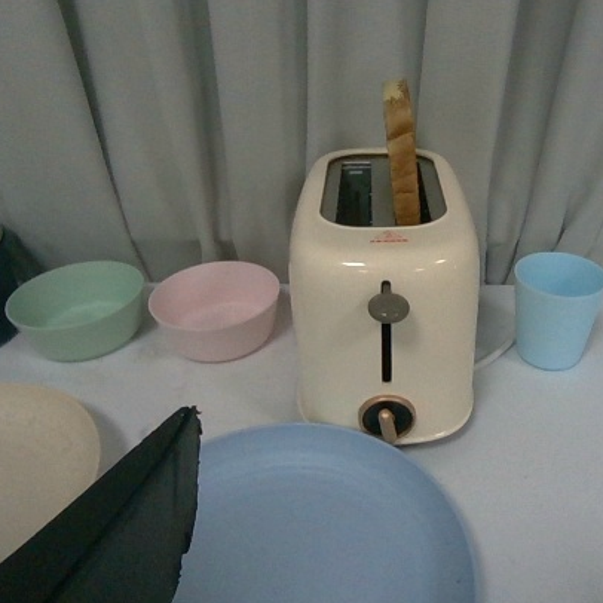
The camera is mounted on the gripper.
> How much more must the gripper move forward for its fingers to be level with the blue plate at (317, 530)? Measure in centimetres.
Close to 16.4 cm.
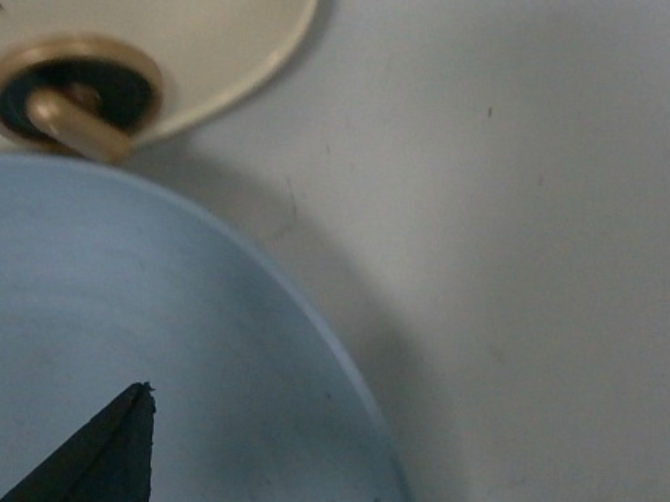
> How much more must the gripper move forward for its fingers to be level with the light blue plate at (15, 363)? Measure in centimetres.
Close to 5.6 cm.
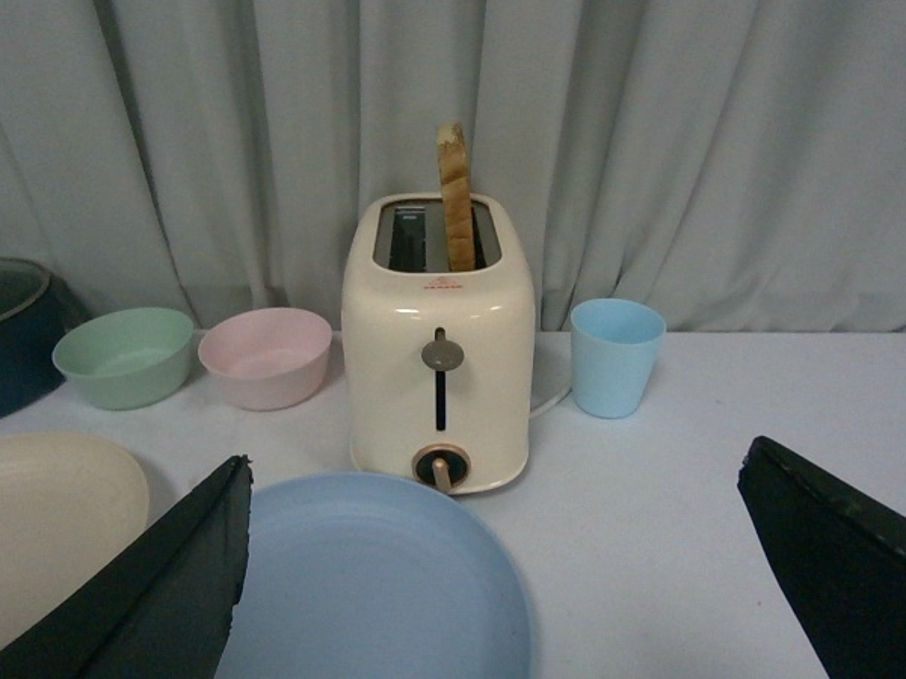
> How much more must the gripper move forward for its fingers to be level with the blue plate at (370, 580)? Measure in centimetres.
Close to 16.5 cm.
